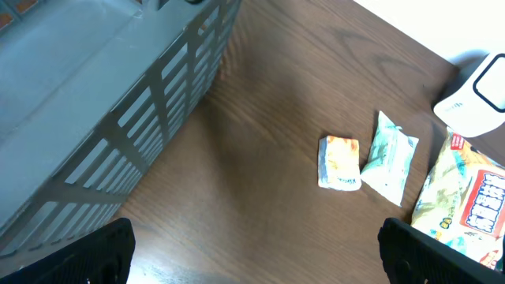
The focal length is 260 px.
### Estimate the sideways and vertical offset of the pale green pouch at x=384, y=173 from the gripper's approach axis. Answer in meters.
0.186 meters right; 0.127 meters down

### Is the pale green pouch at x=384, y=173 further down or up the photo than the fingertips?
up

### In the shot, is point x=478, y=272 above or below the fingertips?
below

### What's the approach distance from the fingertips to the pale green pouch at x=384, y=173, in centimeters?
approx. 23.7 centimeters

